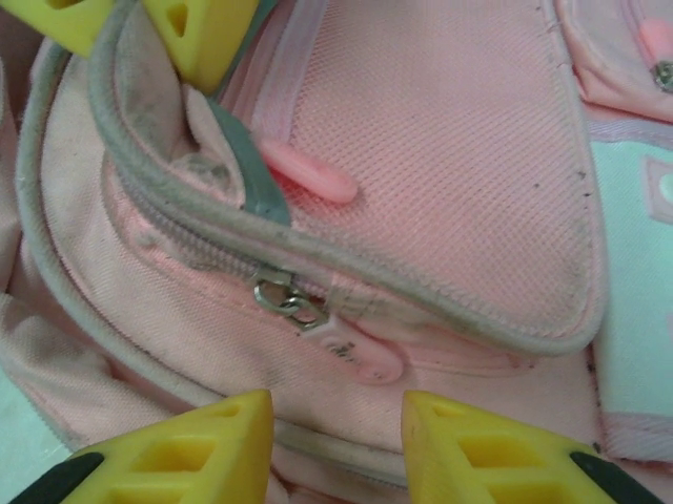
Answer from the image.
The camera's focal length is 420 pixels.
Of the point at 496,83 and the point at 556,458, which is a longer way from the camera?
The point at 496,83
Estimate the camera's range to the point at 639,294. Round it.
14 centimeters
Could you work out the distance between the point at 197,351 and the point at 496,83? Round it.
14 centimeters
